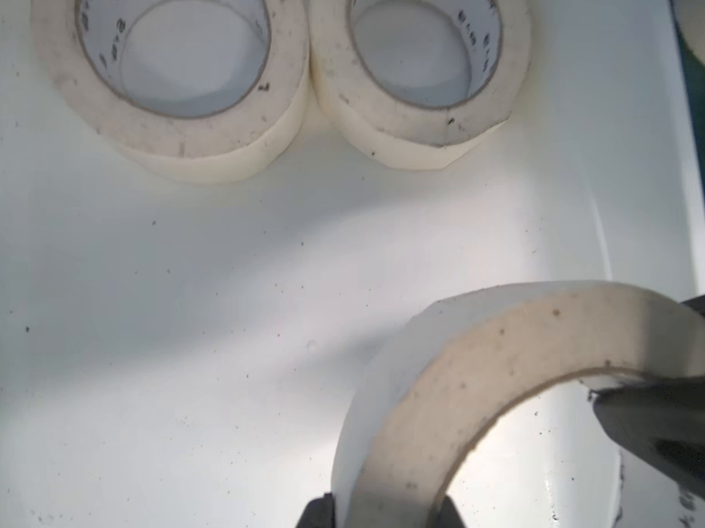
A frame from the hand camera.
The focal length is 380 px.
Q1. Point x=456, y=416 — depth? [cm] A rough figure will do. Answer in JSON.
A1. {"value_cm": 7}

Q2. Roughly how far is point x=141, y=467 from point x=3, y=355 in the actual scene? [cm] A rough figure will do. Answer in JSON.
A2. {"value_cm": 8}

Q3. Pick the farther one: point x=414, y=485 or point x=301, y=27. Answer in JSON.
A3. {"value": "point x=301, y=27"}

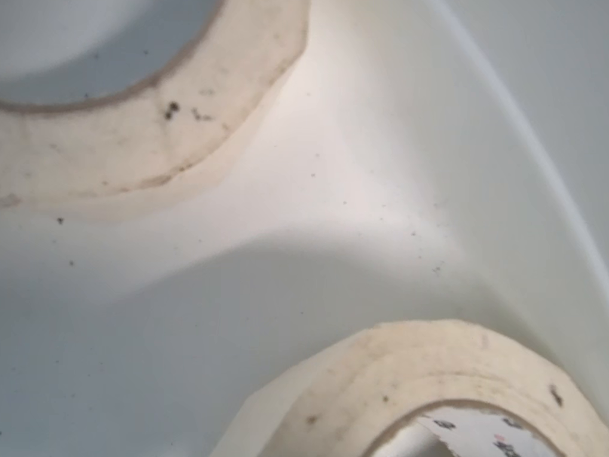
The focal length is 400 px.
Q4. Point x=323, y=220 — depth? [cm] A rough figure will do. Answer in JSON.
A4. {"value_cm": 13}

Q5. Roughly how far is point x=314, y=122 from point x=323, y=220 in the actual scene? [cm] A rough figure will do. Answer in JSON.
A5. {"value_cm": 3}

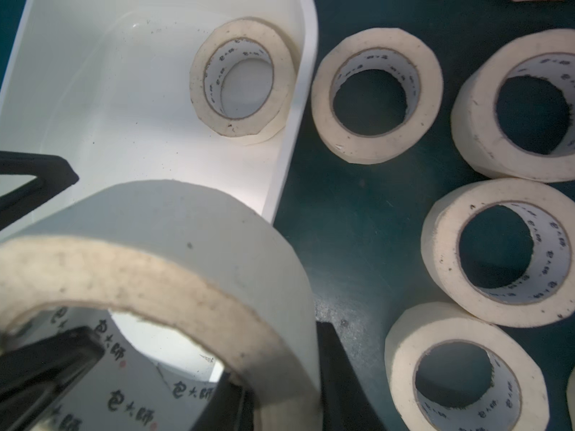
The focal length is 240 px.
Q6. Point x=359, y=109 — depth? [cm] A rough figure will do. Answer in JSON.
A6. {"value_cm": 27}

Q7. Roughly how far is point x=446, y=261 from point x=376, y=162 in the actual scene? [cm] A rough figure will do. Answer in JSON.
A7. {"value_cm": 11}

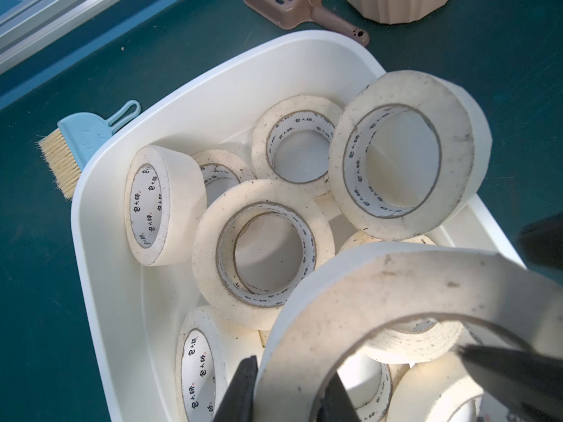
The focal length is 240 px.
Q8. Point x=542, y=174 — depth? [cm] A rough figure will do. Answer in JSON.
A8. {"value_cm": 24}

Q9. Roughly how far is point x=542, y=174 from point x=65, y=132 in the actual scene? [cm] A rough figure will do. Answer in JSON.
A9. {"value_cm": 62}

